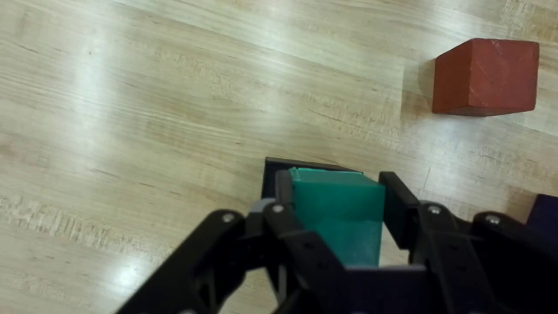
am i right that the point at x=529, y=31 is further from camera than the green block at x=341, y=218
Yes.
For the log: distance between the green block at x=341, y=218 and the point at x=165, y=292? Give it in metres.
0.094 metres.
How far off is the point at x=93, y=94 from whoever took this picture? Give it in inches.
11.1 inches.
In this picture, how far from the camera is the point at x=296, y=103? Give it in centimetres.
28.3 centimetres.
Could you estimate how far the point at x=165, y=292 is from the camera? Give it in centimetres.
8.2 centimetres.
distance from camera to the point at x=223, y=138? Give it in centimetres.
28.4 centimetres.
